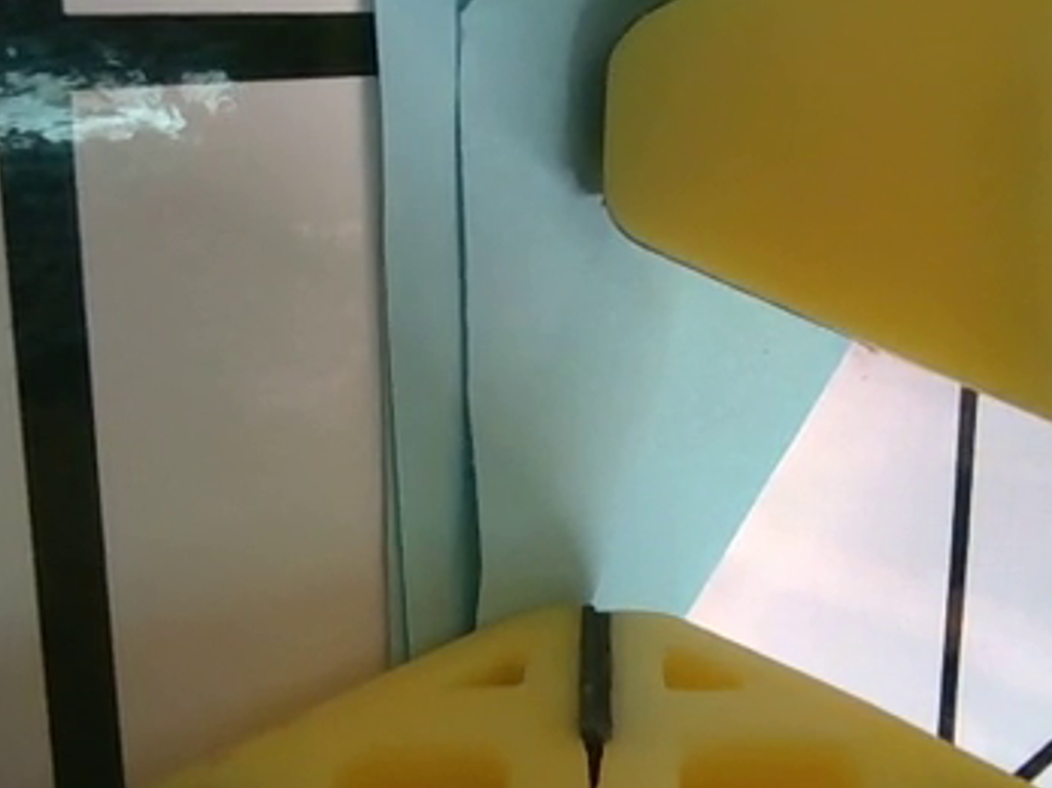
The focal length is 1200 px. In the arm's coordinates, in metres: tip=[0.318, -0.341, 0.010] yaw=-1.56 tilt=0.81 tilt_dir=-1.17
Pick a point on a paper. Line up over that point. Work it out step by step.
Paper: pixel (632, 404)
Spot straight below the gripper: (560, 655)
Gap right in the image: about 0.007 m
Gap up in the image: about 0.020 m
Image right, in the arm's axes = (cos(yaw), sin(yaw)) = (cos(-1.56), sin(-1.56)) = (0.011, -1.000)
Image up, in the arm's axes = (-sin(yaw), cos(yaw)) = (1.000, 0.011)
Move = gap right * image right + gap up * image up = 0.007 * (0.011, -1.000) + 0.020 * (1.000, 0.011) = (0.020, -0.007) m
Target = tip + move = (0.318, -0.341) + (0.020, -0.007) = (0.338, -0.348) m
Distance to move = sqrt(0.020^2 + (-0.007)^2) = 0.021 m
Lined up already (within 0.02 m)? 0.021 >= 0.02, so no
